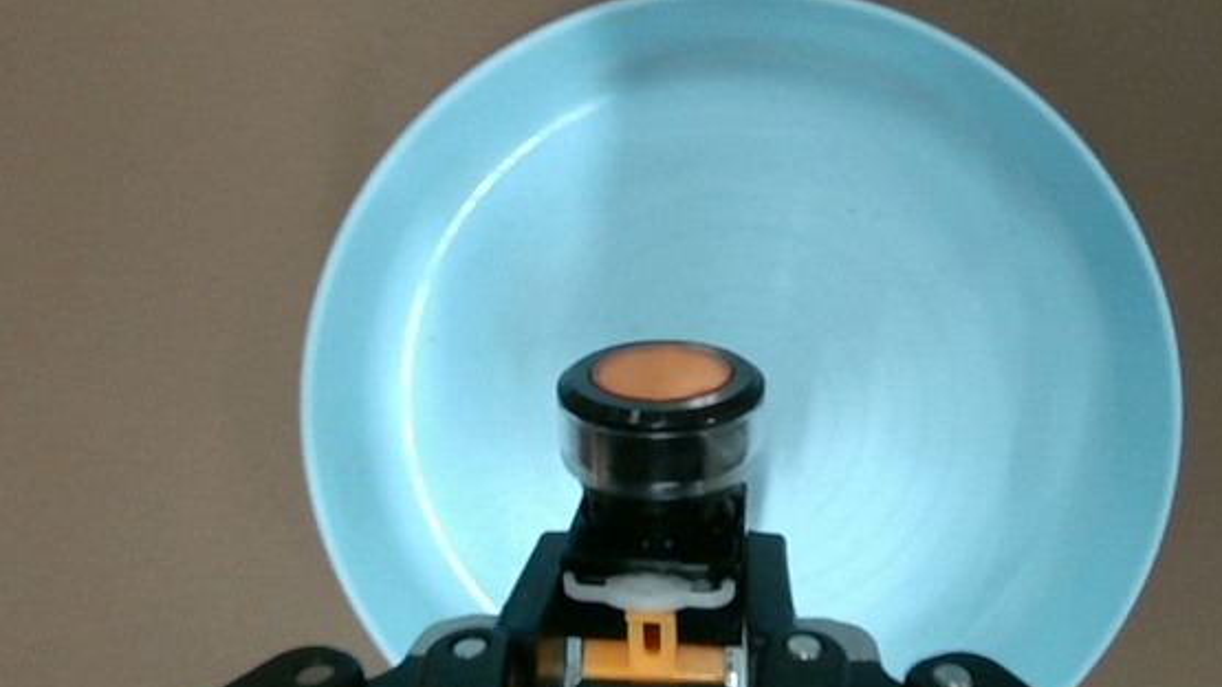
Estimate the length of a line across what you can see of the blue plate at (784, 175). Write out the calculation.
Physical span ≈ 18.0 cm
Opposite edges: (316, 304), (1176, 359)
Apparent span = √((1176 − 316)² + (359 − 304)²) = 862 px
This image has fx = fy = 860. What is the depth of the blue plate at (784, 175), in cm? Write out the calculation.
Depth = focal length × physical span ÷ apparent span = 860 × 18.0 ÷ 862 = 18.0 cm
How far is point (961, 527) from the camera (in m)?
0.195
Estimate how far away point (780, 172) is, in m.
0.184
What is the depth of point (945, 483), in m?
0.194
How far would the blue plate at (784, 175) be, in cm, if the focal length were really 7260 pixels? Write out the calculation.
Depth = focal length × physical span ÷ apparent span = 7260 × 18.0 ÷ 862 = 151.6 cm
